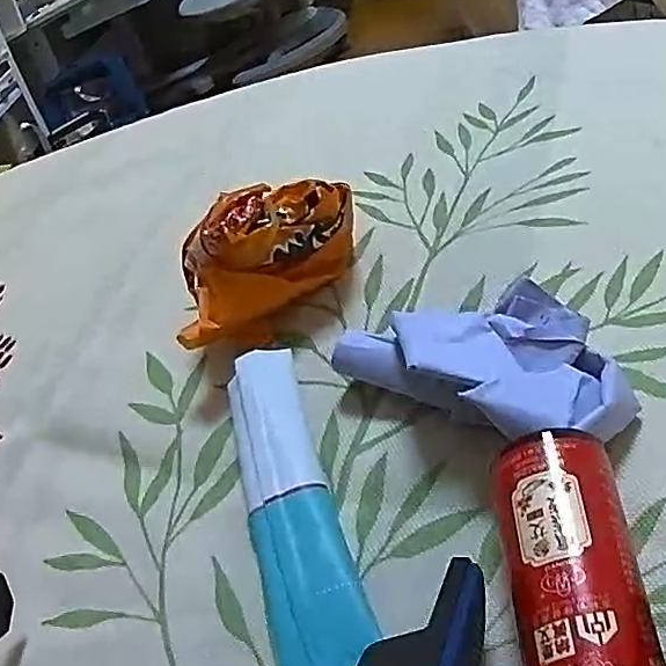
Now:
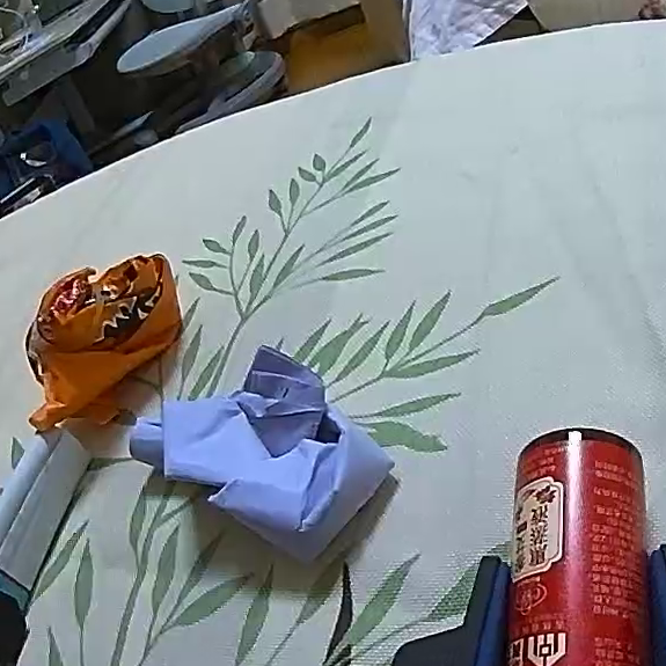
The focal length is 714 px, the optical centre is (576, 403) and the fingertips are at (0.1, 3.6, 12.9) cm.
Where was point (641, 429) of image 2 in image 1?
out of view
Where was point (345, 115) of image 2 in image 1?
[499, 71]
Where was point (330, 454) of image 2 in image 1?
[588, 383]
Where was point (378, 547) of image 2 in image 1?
[626, 485]
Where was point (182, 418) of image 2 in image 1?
[424, 325]
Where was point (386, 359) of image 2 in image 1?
[607, 307]
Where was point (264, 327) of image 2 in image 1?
[460, 263]
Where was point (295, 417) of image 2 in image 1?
[554, 343]
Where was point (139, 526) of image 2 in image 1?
[332, 452]
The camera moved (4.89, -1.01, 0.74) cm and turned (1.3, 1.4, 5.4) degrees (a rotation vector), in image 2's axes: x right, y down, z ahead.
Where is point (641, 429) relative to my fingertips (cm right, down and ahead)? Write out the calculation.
Same point in image 1: out of view, so can't triangulate
Depth by eye ≈ 15.0 cm
Right of the camera = (x - centre x) * depth / focal length = (641 - 576) * 15.0 / 714 = 1.4 cm
Down from the camera = (y - centre y) * depth / focal length = (429 - 403) * 15.0 / 714 = 0.5 cm
Offset = (right, down, depth) - fingertips = (1.4, 0.5, 15.0) - (0.1, 3.6, 12.9) = (1.3, -3.1, 2.1) cm
Would closing now pinch that exact spot? no
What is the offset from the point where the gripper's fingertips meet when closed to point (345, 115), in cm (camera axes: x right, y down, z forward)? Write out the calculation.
Same point in image 1: (499, 71)
Lens distortion: too large to triangulate
Depth by eye ≈ 28.5 cm
Right of the camera ≈ -10.2 cm
Down from the camera ≈ -12.7 cm
Offset = (right, down, depth) - fingertips = (-10.2, -12.7, 28.5) - (0.1, 3.6, 12.9) = (-10.3, -16.3, 15.6) cm
Would closing now pinch that exact spot? no
